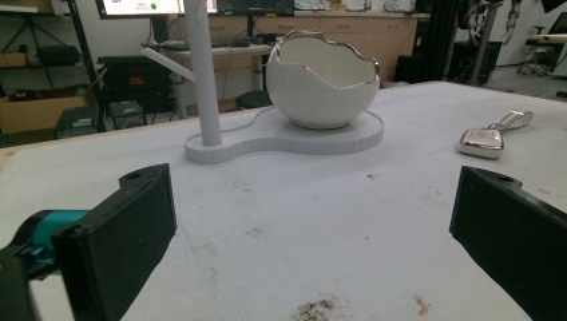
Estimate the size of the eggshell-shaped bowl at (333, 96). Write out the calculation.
Physical span ≈ 12.2 cm
Edge pixels: (268, 61), (368, 104)
Span in pixels = √((368 − 268)² + (104 − 61)²) = 109 px
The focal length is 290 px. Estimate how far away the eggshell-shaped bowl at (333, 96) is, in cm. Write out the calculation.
Depth = focal length × physical span ÷ span in pixels = 290 × 12.2 ÷ 109 = 32.5 cm
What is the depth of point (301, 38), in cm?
35.9
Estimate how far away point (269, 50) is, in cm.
145.4
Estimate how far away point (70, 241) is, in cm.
5.1
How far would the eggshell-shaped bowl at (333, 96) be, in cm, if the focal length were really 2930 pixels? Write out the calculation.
Depth = focal length × physical span ÷ span in pixels = 2930 × 12.2 ÷ 109 = 327.9 cm
